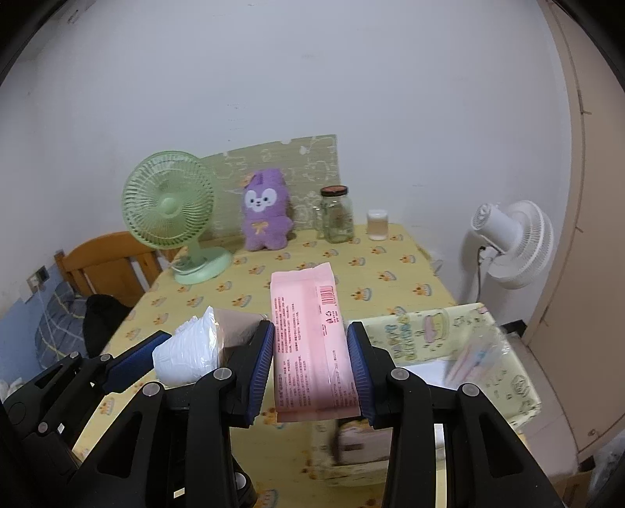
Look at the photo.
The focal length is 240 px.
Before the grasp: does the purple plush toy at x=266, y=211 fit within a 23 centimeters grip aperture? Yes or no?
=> yes
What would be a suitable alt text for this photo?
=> A black gripper holds a pink package above a table in a room with two fans.
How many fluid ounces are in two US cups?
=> 16 fluid ounces
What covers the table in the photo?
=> A yellow patterned tablecloth
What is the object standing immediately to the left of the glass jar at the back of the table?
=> It is a purple plush toy with a white face.
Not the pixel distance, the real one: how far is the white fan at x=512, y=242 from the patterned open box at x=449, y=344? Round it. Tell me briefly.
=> Around 52 centimeters.
